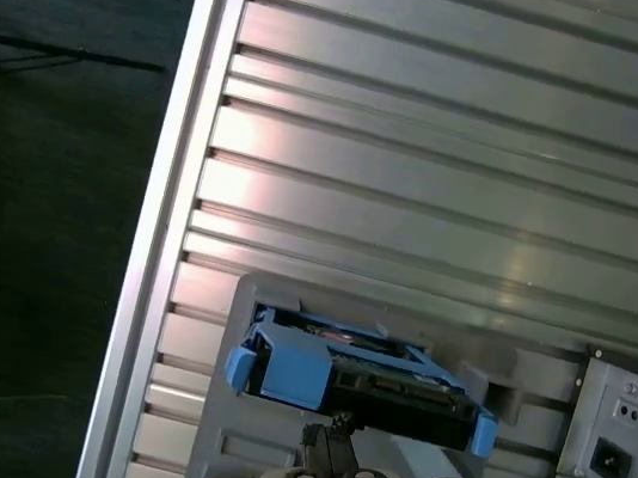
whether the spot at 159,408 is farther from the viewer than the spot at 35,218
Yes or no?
No.

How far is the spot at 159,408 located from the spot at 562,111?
38 cm.

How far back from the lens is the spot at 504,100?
36 cm.

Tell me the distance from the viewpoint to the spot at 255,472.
34 cm.

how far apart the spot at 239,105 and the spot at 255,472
27 cm.

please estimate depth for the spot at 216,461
34 cm.

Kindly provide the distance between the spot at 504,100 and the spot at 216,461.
34 cm.

